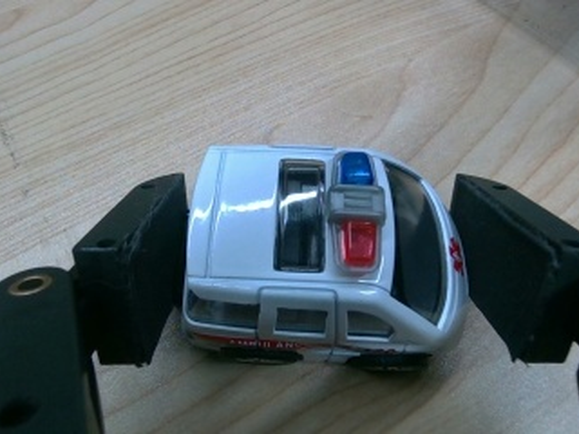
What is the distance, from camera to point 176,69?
0.436 ft

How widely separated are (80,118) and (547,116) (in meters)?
0.149

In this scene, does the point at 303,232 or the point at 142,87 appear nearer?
the point at 303,232

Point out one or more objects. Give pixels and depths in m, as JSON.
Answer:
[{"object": "small white toy ambulance", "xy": [319, 259], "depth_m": 0.080}, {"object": "wooden bench", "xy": [91, 82], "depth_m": 0.131}]

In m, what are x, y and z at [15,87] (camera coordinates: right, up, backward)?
(-0.090, 0.043, -0.130)

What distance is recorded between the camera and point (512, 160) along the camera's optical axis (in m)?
0.118

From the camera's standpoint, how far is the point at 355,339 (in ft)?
0.260

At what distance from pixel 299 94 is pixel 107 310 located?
0.089 meters

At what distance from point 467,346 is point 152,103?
0.378 ft

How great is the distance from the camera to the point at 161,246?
80 mm

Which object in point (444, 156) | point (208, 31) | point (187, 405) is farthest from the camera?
point (208, 31)

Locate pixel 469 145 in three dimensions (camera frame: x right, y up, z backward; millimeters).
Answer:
(56, 22, -120)

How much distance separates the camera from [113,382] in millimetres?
92

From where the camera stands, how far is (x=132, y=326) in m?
0.070

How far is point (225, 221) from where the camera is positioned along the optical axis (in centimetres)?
8.3

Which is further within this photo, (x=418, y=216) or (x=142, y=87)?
(x=142, y=87)

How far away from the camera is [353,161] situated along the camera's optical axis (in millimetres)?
88

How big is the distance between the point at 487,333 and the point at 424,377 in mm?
20
